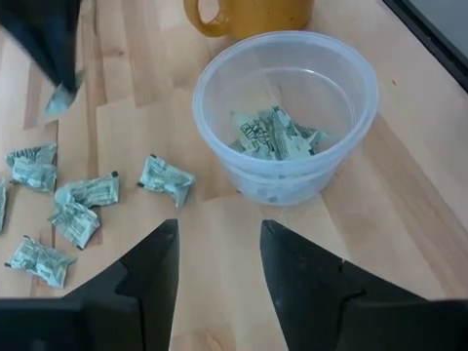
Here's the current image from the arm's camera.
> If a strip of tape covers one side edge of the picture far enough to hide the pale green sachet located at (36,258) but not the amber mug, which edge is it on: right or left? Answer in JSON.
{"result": "left"}
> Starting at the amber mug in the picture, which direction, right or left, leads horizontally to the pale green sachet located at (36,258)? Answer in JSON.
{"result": "left"}
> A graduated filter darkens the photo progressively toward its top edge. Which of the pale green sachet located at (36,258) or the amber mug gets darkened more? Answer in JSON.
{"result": "the amber mug"}
